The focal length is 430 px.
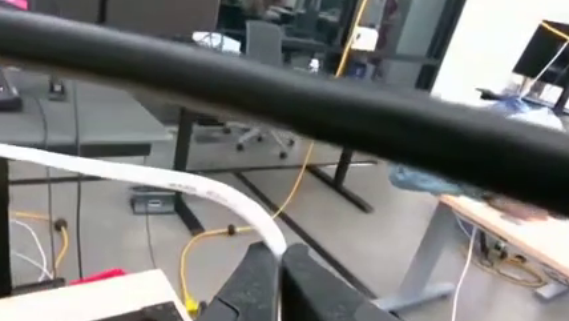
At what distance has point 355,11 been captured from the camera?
14.198ft

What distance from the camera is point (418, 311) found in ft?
7.369

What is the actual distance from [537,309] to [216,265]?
184.8cm

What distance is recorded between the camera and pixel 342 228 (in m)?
2.874

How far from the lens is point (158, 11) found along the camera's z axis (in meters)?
3.151

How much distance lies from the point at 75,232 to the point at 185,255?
590 millimetres

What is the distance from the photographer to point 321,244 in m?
2.626

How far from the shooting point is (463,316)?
7.573ft

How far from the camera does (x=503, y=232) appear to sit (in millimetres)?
1459

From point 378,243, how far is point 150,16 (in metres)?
2.261

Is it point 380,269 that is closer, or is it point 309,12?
point 380,269

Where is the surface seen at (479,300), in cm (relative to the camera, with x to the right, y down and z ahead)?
(108.2, 78.5, 247.8)

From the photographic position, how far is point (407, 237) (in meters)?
2.971

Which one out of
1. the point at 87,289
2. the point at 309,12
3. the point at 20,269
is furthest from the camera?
the point at 309,12

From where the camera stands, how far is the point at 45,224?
2.123 meters

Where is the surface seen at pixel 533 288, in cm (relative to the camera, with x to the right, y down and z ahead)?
(152.0, 78.9, 275.6)

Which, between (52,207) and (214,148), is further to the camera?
(214,148)

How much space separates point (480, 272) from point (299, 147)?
1943 mm

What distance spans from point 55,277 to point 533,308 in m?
2.571

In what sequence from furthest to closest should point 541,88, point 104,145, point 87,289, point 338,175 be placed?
point 338,175 > point 541,88 > point 104,145 > point 87,289

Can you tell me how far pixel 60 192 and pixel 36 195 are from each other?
0.132 metres

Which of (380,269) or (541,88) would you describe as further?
(541,88)

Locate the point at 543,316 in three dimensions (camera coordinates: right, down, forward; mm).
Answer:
(1433, 873, 2498)
